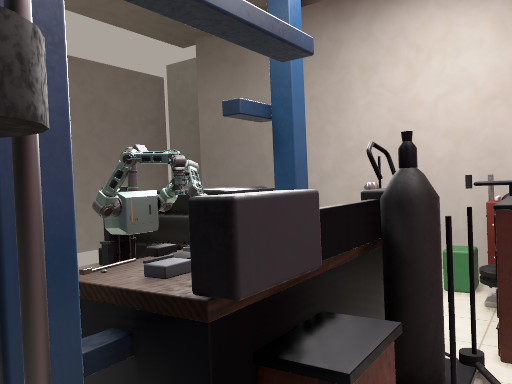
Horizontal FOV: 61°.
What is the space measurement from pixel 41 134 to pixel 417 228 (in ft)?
6.451

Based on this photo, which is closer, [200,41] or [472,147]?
[472,147]

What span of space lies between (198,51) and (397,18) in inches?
144.67

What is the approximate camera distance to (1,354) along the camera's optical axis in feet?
4.559

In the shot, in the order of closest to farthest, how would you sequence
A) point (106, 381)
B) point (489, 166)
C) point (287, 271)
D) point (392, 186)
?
point (287, 271) → point (106, 381) → point (392, 186) → point (489, 166)

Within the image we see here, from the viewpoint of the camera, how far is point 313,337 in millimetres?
1982

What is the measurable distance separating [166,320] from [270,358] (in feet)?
1.478

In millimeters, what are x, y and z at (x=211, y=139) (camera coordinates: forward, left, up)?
(8053, 818, 965)

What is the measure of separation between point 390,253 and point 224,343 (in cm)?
129.9

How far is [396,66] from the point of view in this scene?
6.113 metres

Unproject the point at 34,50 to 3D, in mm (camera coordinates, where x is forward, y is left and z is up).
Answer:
(882, 446, 285)

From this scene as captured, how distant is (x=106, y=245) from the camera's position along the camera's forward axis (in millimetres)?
2863

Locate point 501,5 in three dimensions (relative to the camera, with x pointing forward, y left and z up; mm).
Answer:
(5369, -3009, 2286)

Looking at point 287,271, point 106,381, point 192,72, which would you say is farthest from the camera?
point 192,72

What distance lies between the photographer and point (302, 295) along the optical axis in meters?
2.202

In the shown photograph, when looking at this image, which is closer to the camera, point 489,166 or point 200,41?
point 489,166

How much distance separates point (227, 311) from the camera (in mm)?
1606

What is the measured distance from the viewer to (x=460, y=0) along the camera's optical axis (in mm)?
5623

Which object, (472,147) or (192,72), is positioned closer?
(472,147)

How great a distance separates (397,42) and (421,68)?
0.517m

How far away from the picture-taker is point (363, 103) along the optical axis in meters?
6.402

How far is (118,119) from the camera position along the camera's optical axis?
32.143 feet

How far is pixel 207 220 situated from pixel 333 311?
4.227 feet
